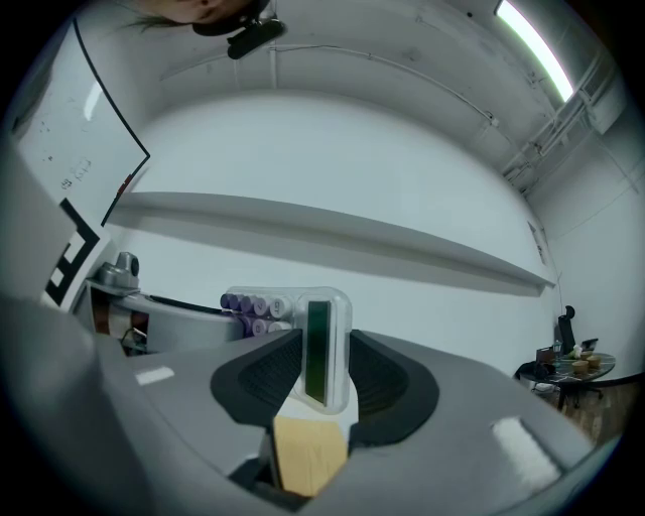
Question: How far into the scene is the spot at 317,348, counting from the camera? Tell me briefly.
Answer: I'd estimate 0.102 m.

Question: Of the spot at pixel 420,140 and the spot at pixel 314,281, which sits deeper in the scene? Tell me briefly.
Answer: I think the spot at pixel 420,140.

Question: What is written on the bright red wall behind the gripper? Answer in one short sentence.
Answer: The wall behind the gripper is white rather than red, and no writing can be seen on it.

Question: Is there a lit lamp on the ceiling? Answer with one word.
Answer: Yes

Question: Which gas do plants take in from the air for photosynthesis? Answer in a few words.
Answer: Carbon dioxide

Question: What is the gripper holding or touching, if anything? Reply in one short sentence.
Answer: It is holding a clear plastic case with a dark green strip on it between its two black fingers.

